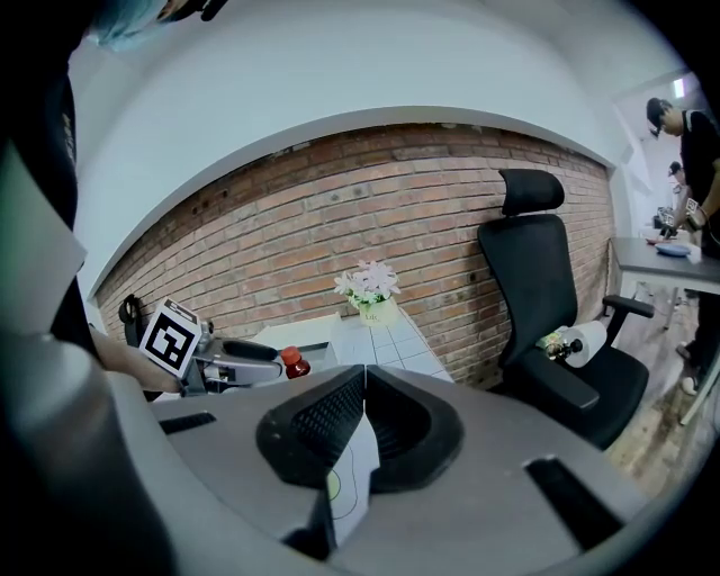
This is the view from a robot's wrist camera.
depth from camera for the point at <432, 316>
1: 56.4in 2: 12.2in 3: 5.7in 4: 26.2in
4
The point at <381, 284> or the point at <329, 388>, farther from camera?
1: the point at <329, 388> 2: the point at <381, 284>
2
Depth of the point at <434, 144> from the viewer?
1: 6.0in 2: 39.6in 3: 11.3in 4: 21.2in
4
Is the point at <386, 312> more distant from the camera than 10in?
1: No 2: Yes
2
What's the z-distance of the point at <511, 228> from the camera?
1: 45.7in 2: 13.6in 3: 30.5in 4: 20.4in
4
